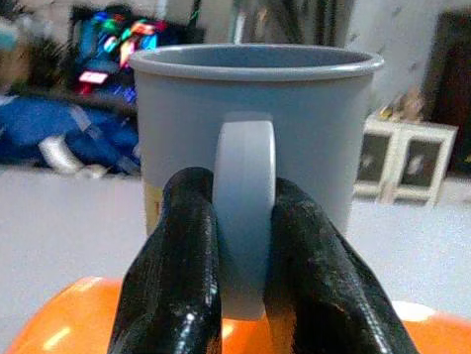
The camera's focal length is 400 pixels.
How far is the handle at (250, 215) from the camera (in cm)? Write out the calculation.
Real span ≈ 1.0 cm
Edges: (217, 214), (270, 217)
Apparent span = √((270 - 217)² + (217 - 214)²) = 53 px
Depth = focal length × real span / apparent span = 400 × 1.0 / 53 = 7.5 cm
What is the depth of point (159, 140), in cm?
12.0
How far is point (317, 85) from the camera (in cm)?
10.0
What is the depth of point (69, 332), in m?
0.24
